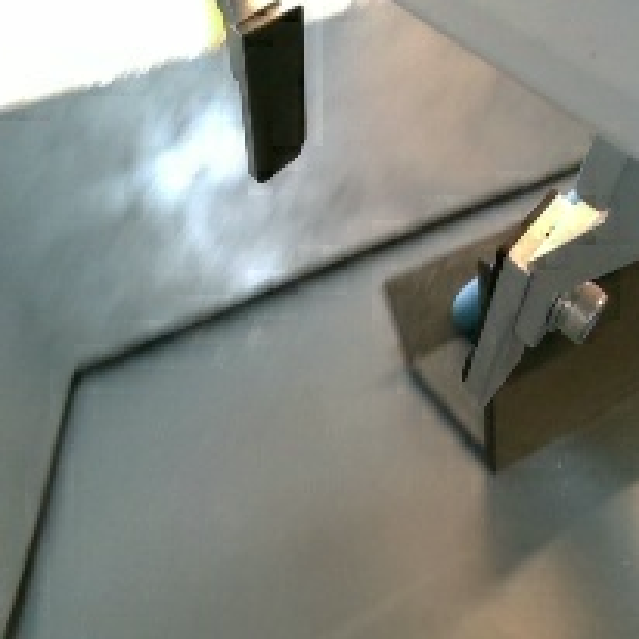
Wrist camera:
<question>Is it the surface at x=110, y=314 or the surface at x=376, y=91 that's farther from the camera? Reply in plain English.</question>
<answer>Of the two, the surface at x=110, y=314 and the surface at x=376, y=91, the farther is the surface at x=376, y=91.</answer>
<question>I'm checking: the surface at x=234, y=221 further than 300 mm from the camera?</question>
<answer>yes</answer>
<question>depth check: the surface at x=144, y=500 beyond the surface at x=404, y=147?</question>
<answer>no</answer>
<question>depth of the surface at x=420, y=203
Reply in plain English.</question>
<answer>The surface at x=420, y=203 sits 430 mm from the camera.</answer>
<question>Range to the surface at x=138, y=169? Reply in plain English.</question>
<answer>The distance from the camera to the surface at x=138, y=169 is 419 mm.</answer>
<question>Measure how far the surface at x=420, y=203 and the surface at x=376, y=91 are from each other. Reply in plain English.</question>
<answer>The Euclidean distance from the surface at x=420, y=203 to the surface at x=376, y=91 measures 97 mm.</answer>
